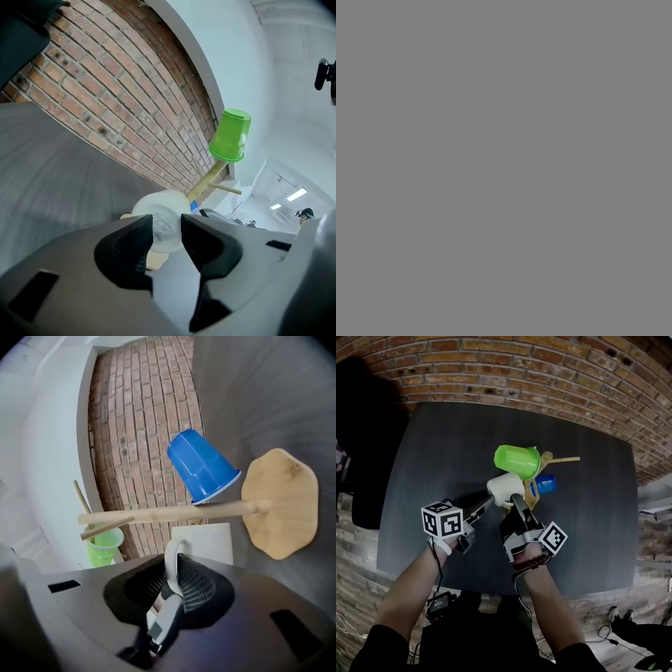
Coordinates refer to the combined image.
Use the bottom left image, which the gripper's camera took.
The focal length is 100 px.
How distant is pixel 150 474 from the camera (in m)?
0.54

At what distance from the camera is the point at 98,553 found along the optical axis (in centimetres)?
13.6

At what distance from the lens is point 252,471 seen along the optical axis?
0.481ft

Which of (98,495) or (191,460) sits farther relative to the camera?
(98,495)

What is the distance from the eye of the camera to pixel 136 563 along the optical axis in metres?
0.08

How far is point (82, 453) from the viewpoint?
0.45 metres

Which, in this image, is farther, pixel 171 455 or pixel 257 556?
pixel 257 556

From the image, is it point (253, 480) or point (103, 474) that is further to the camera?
point (103, 474)

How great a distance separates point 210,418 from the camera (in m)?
0.31

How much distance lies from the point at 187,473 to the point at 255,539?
18.4 cm

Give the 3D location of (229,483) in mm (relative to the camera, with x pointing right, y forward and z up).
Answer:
(60, 88, 20)

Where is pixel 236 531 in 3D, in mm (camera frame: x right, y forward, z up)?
(194, 243, -77)

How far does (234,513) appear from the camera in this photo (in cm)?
12.0

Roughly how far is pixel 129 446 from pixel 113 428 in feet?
0.58

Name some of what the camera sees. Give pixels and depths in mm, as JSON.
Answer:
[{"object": "wooden mug tree", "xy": [153, 514], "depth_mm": 132}]

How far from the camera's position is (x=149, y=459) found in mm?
518

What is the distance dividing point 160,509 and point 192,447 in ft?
0.28

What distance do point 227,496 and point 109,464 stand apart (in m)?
0.66
